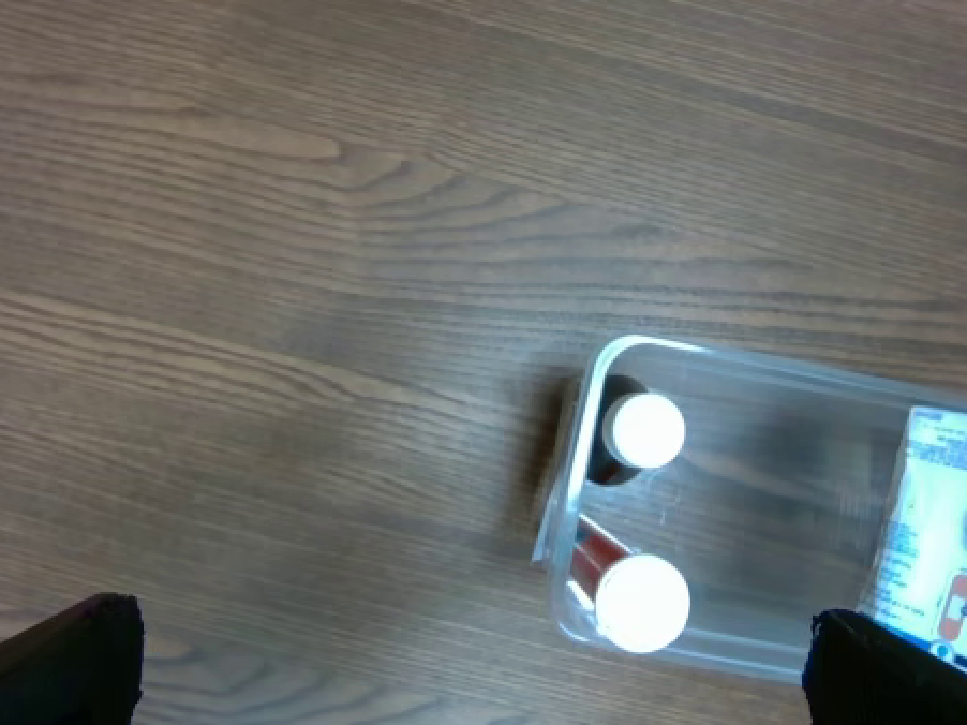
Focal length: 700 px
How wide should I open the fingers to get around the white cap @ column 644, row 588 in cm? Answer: I'd put it at 3 centimeters.
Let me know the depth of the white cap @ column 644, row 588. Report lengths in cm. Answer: I'd estimate 25 centimeters.
